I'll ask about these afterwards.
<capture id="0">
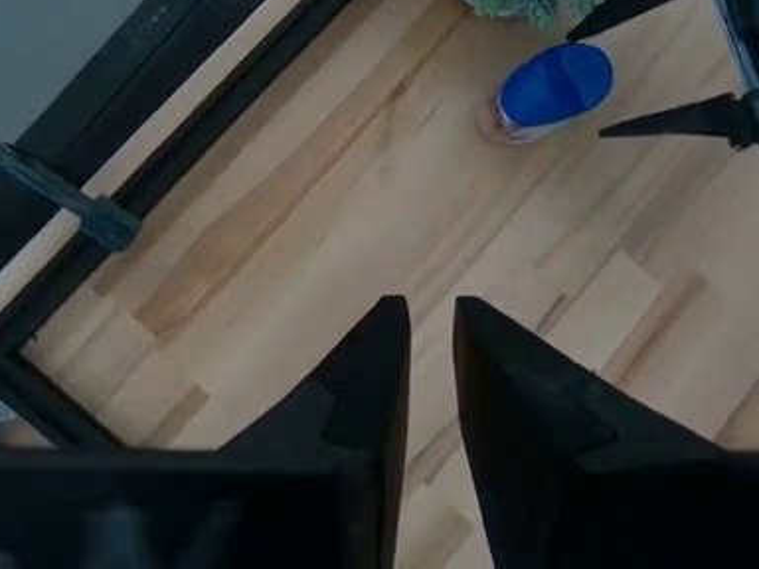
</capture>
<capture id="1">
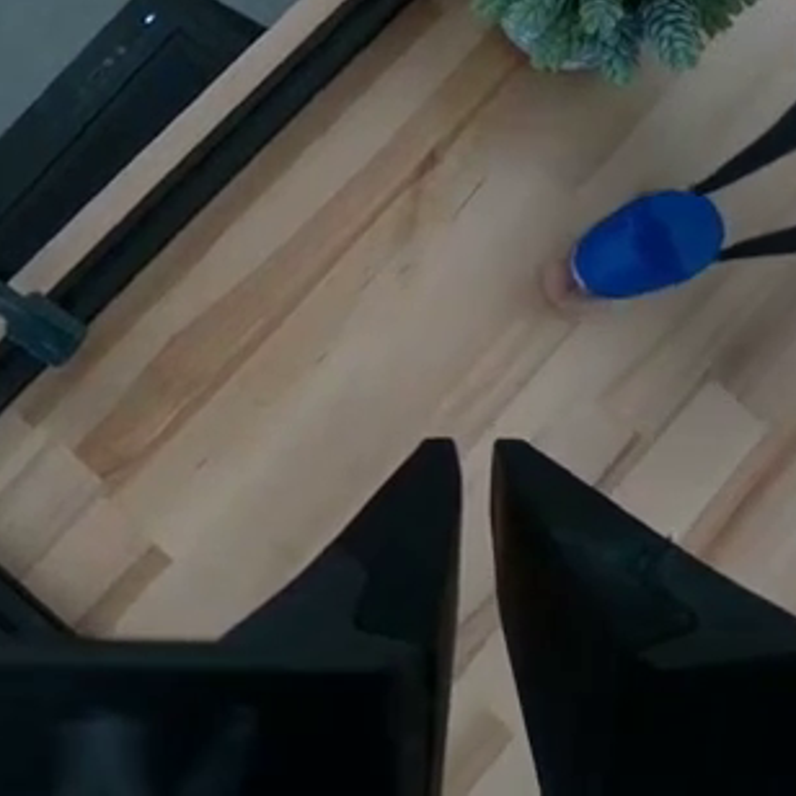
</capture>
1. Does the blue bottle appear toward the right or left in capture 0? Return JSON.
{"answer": "right"}
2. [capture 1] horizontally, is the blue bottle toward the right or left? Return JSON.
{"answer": "right"}
